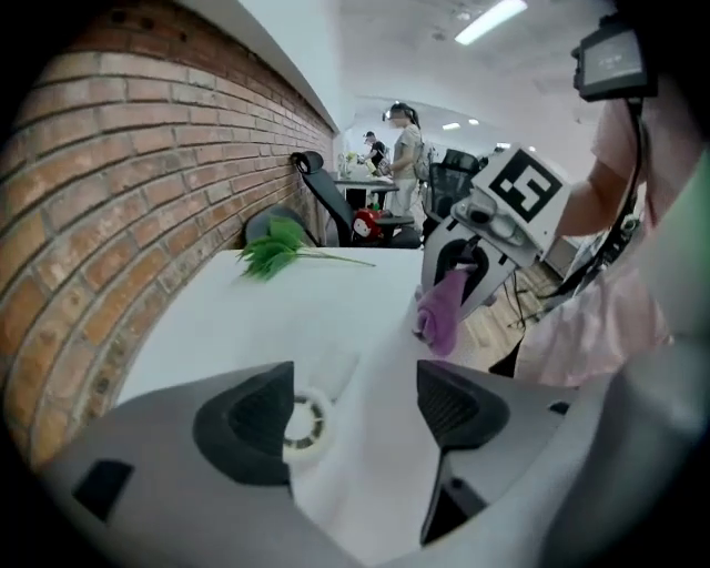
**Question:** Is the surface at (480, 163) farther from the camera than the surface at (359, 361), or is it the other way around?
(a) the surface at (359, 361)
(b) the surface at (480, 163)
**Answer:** b

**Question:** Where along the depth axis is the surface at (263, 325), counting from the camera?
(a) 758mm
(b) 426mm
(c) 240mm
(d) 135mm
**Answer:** c

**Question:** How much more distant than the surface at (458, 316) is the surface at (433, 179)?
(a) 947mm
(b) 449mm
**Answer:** a

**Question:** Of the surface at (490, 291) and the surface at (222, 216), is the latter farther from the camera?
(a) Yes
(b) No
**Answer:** a

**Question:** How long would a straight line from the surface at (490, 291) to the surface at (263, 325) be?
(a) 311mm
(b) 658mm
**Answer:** a

